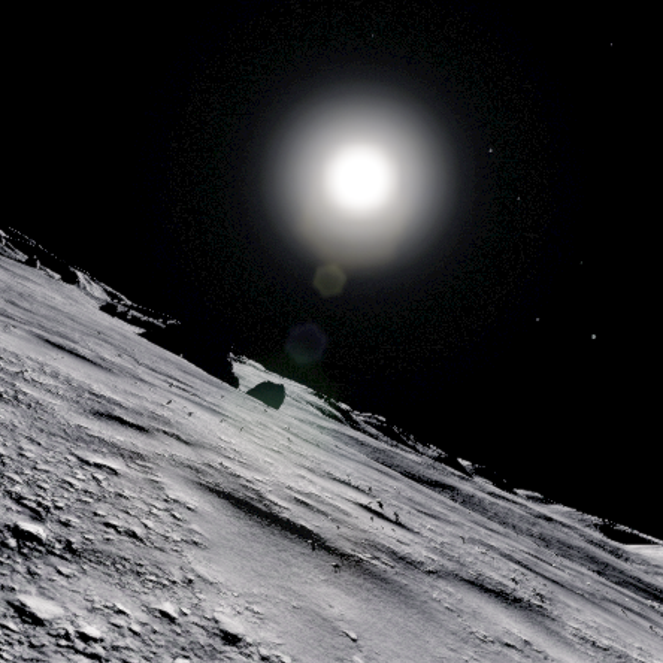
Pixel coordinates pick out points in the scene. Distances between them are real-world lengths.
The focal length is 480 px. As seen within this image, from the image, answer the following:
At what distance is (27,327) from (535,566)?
6856 millimetres

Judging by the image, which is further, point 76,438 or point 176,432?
point 176,432

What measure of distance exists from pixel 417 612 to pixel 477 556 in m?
2.69

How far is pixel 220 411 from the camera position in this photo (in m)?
6.61

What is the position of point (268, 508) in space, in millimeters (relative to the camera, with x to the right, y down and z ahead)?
(-360, 986, 2710)

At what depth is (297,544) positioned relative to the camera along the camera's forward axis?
2.33 m

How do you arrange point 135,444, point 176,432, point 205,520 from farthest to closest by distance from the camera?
point 176,432
point 135,444
point 205,520

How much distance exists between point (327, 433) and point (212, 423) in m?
71.0

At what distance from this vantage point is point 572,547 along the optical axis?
6191 cm

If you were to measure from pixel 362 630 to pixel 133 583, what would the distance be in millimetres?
829

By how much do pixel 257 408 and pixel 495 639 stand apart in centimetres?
845

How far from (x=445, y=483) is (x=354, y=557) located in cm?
7822

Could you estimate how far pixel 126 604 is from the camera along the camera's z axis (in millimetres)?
1233

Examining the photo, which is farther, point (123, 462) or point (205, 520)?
point (123, 462)

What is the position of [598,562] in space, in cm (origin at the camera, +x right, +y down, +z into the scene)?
(3154, 2735, 5909)

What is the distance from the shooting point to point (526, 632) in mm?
2698

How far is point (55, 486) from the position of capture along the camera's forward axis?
5.65 ft

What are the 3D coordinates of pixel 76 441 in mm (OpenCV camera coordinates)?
(-1252, 538, 2339)

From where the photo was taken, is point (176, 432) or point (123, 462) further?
point (176, 432)

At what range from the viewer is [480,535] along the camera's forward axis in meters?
6.47

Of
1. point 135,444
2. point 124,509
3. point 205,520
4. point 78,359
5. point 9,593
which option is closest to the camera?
point 9,593

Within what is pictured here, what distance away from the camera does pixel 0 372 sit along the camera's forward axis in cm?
302

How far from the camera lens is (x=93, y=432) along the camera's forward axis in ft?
8.62
